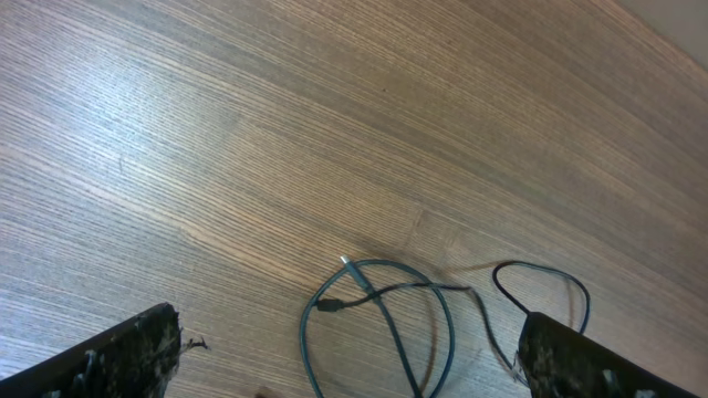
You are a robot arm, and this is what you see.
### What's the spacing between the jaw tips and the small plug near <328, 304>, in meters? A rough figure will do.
About 0.19 meters

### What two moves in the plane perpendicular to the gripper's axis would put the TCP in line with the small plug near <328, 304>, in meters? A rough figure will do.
0.02 meters to the left, 0.13 meters down

